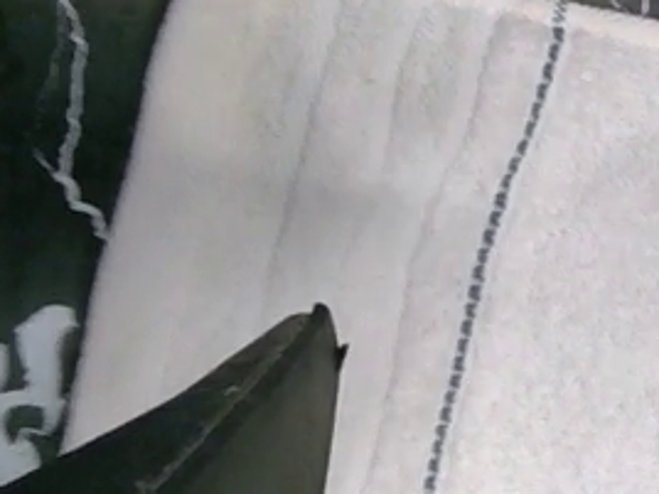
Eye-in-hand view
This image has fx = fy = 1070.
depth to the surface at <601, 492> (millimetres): 230
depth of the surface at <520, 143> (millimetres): 198
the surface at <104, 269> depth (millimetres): 185
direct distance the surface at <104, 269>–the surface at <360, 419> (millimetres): 57
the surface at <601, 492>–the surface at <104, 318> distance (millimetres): 114
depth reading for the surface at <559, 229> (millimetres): 206
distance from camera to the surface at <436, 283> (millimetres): 203
